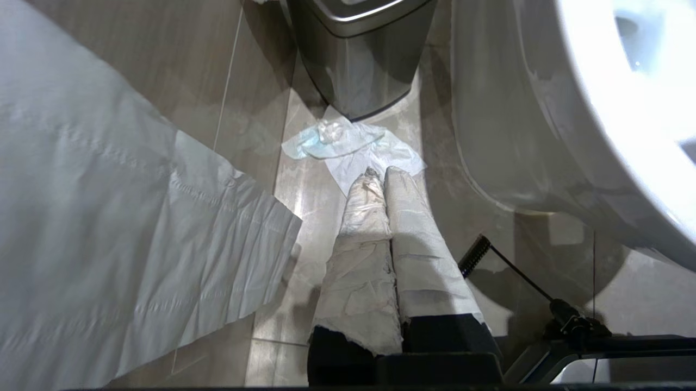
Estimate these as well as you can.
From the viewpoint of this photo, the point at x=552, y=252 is 0.664 meters away.
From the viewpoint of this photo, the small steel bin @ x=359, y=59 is 0.492 meters away.
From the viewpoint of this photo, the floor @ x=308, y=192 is 0.681 meters away.
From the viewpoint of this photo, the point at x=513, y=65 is 0.419 meters away.
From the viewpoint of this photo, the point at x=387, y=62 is 0.531 meters away.
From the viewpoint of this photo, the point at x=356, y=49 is 0.464 meters away.
